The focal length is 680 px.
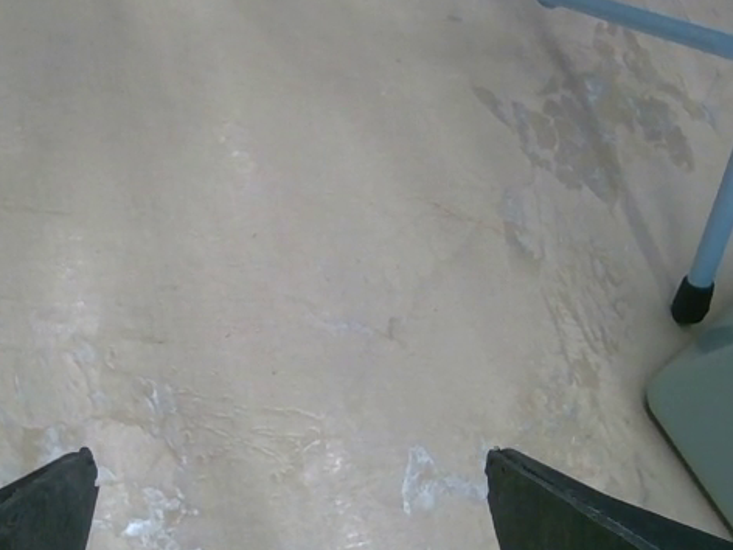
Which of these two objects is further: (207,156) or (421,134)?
(421,134)

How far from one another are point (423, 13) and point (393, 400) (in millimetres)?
260

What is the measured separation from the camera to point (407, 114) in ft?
1.35

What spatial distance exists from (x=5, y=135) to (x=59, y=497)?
251mm

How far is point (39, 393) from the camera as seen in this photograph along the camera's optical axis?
0.27 metres

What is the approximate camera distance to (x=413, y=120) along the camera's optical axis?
0.41 metres

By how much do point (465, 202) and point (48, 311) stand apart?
236mm

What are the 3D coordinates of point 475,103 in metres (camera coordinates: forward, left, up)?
(0.438, -0.067, 0.108)

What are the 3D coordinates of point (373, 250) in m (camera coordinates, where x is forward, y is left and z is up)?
(0.365, -0.003, 0.013)

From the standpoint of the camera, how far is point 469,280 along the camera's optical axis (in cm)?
38.2

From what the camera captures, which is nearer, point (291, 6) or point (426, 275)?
point (426, 275)

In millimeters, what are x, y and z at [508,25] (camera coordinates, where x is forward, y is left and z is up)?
(478, -95, 170)

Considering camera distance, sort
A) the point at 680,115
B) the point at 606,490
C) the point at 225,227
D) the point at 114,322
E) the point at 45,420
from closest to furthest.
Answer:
the point at 45,420 → the point at 114,322 → the point at 225,227 → the point at 606,490 → the point at 680,115

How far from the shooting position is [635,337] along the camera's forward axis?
16.26 inches

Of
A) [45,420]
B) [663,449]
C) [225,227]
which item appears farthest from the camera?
[663,449]

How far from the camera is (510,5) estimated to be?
0.49 m

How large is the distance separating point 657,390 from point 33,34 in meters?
0.38

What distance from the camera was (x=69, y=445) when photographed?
269 mm

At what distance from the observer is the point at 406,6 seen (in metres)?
0.45

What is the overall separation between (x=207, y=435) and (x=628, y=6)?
322 millimetres

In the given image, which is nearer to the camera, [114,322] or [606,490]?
[114,322]

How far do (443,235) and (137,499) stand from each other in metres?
0.21

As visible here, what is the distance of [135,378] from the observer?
0.29 metres
